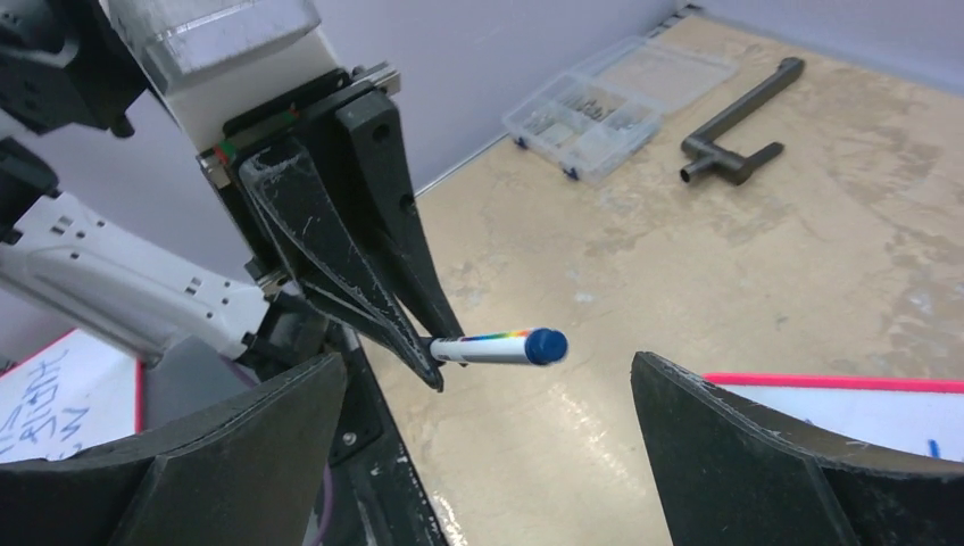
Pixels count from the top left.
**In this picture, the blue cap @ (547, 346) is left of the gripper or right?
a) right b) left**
a

